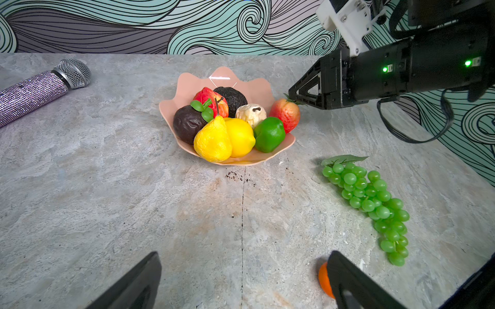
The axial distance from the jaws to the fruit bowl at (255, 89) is 36.7 centimetres.
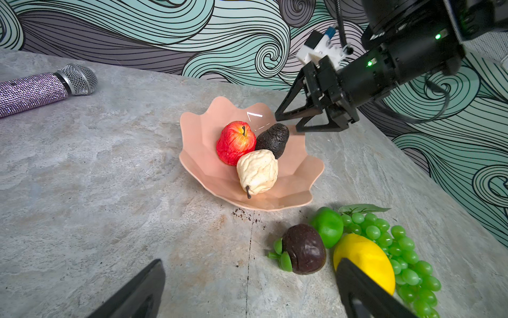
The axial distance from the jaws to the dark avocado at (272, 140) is 23.4 centimetres.
